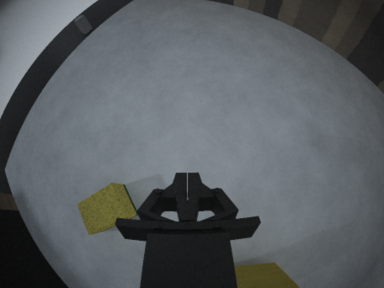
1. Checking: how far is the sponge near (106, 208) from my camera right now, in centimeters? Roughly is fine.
The depth is 20 cm.
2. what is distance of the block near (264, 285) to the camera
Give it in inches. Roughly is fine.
Its depth is about 5 in.
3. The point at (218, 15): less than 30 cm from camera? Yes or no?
no
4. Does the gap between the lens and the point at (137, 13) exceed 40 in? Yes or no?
no
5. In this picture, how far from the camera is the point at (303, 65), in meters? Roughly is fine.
That's 0.28 m.
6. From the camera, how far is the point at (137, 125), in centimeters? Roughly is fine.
It's about 28 cm away.
